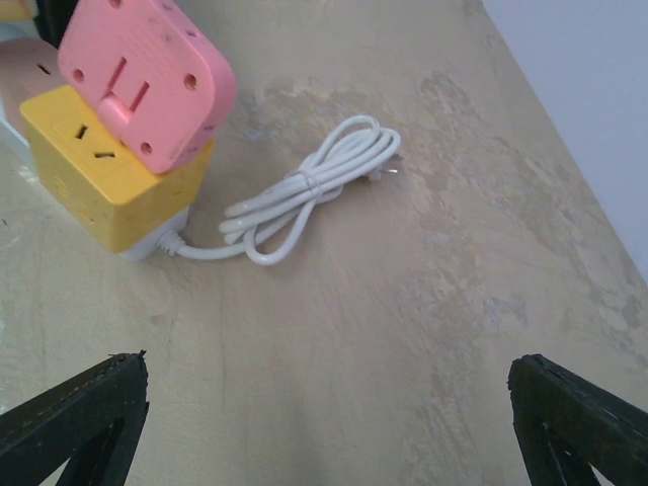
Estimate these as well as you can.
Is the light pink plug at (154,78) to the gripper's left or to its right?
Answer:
left
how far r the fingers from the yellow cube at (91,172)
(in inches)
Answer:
5.3
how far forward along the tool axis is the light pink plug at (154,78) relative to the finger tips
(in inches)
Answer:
3.7
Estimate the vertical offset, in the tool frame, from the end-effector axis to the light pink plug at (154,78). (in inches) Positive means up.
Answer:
2.4
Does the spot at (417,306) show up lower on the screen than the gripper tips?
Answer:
no
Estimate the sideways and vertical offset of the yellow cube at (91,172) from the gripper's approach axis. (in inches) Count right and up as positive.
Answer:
[-3.9, 1.0]
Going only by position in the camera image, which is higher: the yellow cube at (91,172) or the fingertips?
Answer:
the yellow cube at (91,172)
